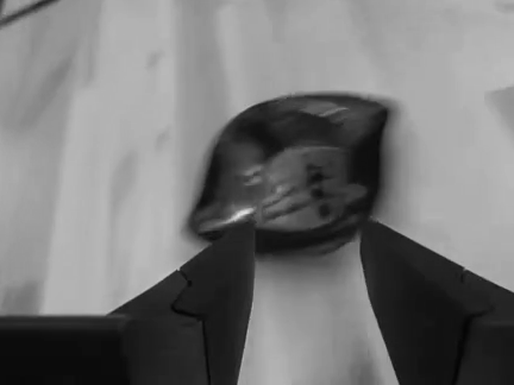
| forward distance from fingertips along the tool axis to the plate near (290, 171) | 7.2 centimeters |
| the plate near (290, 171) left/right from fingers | 0.3 centimeters left |
